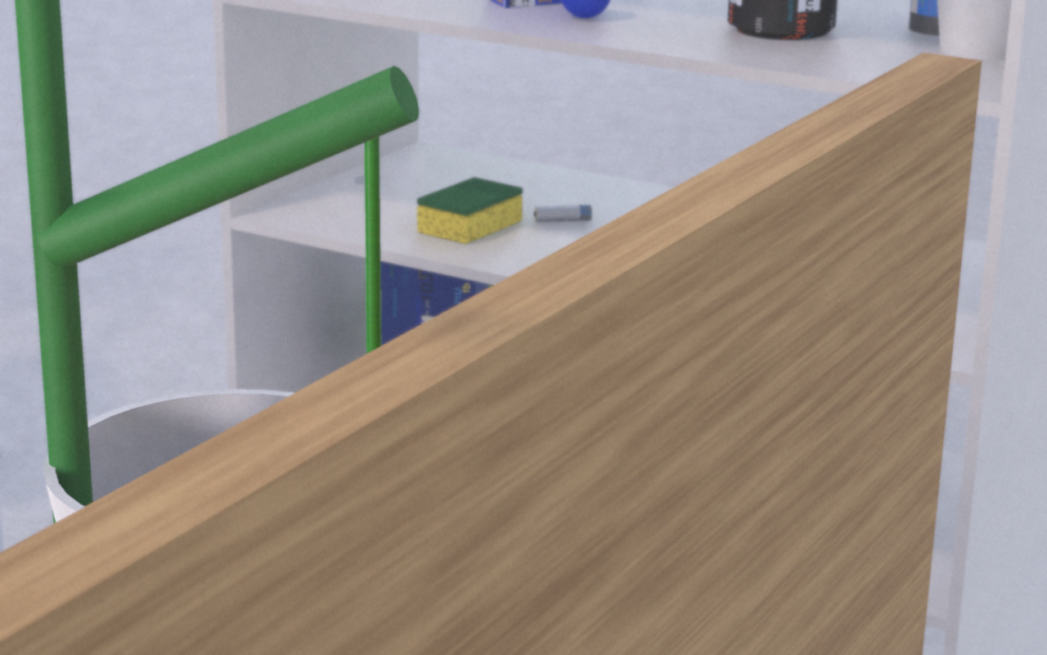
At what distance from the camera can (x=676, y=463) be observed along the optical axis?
494mm

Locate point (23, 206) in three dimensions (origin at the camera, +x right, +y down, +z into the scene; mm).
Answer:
(-961, -232, 3835)

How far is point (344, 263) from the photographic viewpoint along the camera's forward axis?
1.946 m

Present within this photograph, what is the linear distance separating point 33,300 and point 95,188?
64.3 centimetres

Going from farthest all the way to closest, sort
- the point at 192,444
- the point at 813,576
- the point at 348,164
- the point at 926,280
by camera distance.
the point at 348,164, the point at 926,280, the point at 813,576, the point at 192,444

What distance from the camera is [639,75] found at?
16.126ft

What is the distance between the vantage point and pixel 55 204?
1.596 ft

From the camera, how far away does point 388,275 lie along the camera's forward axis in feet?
6.060

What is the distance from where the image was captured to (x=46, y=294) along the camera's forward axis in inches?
19.48

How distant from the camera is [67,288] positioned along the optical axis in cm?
49.5

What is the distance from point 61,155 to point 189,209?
35 millimetres

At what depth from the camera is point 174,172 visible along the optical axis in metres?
0.476

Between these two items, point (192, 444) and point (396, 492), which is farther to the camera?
point (192, 444)

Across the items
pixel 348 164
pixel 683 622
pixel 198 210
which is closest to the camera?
pixel 198 210

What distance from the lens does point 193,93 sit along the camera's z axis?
4.674 m

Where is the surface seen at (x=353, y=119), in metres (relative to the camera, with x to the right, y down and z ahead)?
(-0.039, -0.048, 0.460)

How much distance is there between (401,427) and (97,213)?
14.1 centimetres

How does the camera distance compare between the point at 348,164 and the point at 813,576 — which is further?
the point at 348,164

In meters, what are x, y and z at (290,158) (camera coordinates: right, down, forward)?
(-0.054, -0.040, 0.467)

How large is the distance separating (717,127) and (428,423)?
413.8 centimetres

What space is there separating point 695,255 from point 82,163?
148.59 inches
